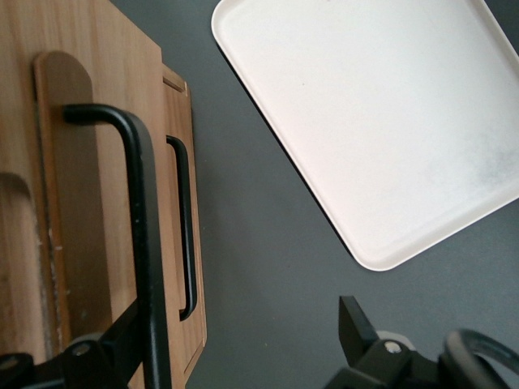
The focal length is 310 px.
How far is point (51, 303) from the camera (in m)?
0.122
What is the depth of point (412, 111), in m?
0.364
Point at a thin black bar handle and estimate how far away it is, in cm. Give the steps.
Pixel: (181, 153)
Endpoints: (176, 138), (190, 315)
Size in the image = √((190 − 176)² + (315 − 138)²) = 178 px
True size ≈ 15.7 cm
Distance = focal length × true size ÷ size in the image = 310 × 15.7 ÷ 178 = 27.3 cm
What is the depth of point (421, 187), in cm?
37.1
